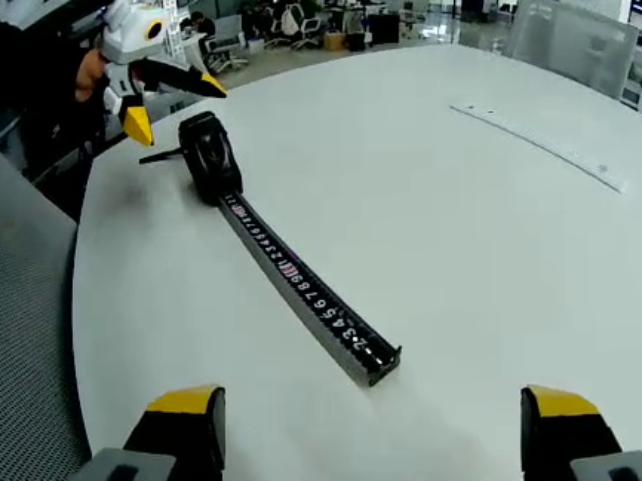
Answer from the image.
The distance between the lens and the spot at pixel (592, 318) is 16.5 centimetres.
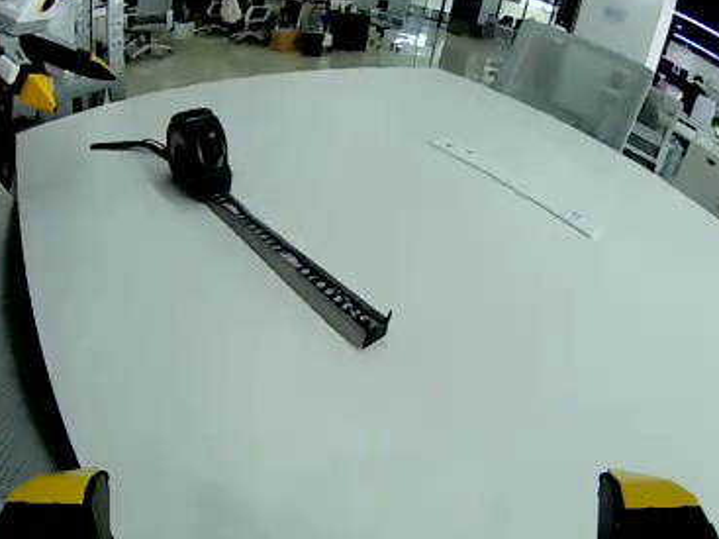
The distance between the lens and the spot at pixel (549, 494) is 22.5 centimetres.
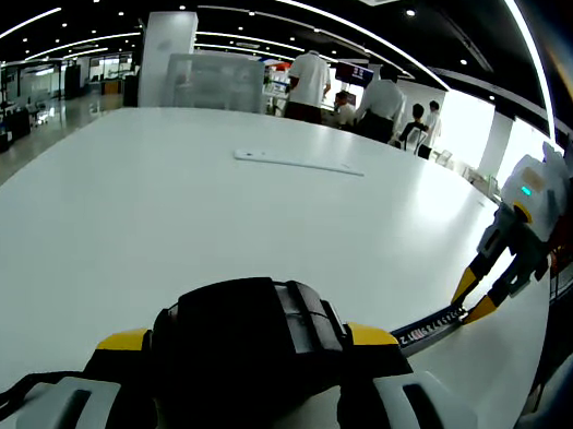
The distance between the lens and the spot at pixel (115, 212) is 20.5 centimetres.
